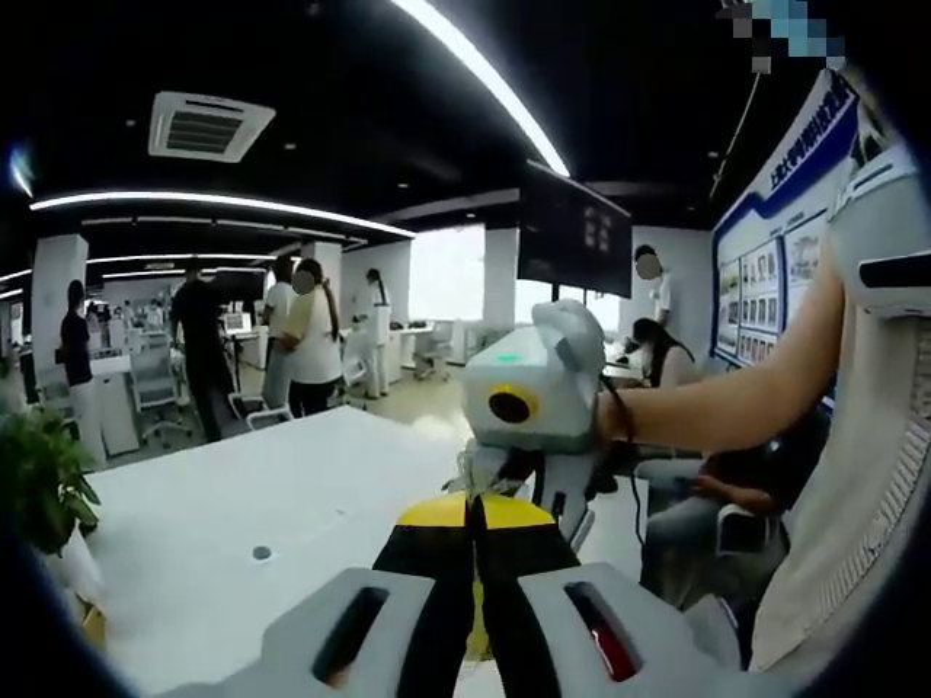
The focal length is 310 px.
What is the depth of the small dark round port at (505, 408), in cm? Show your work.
Actual size ≈ 2.2 cm
Edges: (490, 408), (530, 408)
Size in pixels = 530 − 490 = 40 px
Distance from the camera = focal length × actual size ÷ size in pixels = 310 × 2.2 ÷ 40 = 17.1 cm
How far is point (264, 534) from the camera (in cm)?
43.6
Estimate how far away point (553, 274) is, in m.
0.852
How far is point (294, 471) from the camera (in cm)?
69.9
